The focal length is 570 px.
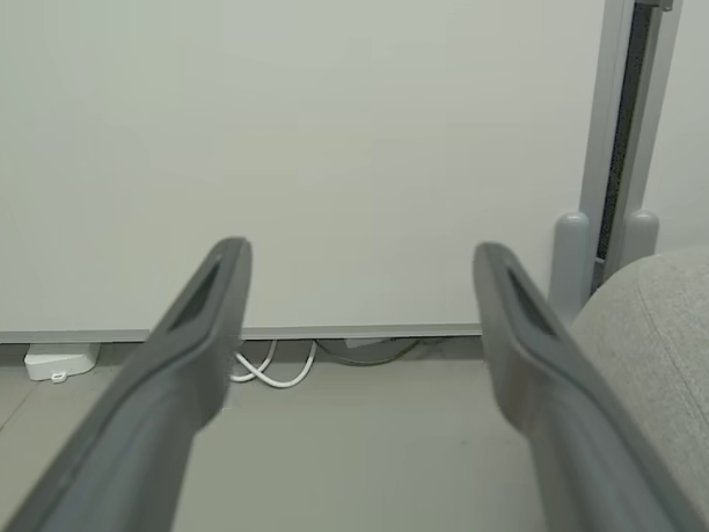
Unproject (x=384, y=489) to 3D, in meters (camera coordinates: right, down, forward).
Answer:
(0.033, 0.252, 0.654)

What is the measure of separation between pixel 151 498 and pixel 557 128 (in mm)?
626

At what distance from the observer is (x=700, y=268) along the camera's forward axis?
14.76 inches

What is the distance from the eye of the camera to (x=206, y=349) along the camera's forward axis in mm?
84

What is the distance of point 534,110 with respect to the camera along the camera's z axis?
606 millimetres

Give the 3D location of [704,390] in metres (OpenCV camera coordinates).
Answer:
(0.181, 0.064, 0.290)

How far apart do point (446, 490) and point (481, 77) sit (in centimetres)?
45.6

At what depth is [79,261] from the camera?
0.745 metres

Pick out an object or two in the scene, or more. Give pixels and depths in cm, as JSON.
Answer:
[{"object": "white partition panel", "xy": [211, 46], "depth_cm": 58.9}]

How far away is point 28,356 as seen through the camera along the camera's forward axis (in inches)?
33.24

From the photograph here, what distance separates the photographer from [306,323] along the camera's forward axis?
778 millimetres

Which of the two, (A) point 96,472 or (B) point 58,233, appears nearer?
(A) point 96,472

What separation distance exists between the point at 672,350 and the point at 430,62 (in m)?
0.386

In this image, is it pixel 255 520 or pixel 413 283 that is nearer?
pixel 255 520

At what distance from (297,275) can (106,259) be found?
0.248 metres

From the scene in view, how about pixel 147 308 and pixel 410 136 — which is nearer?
pixel 410 136

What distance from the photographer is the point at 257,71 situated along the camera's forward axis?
60.1 centimetres

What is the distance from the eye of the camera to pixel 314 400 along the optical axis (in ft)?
2.547
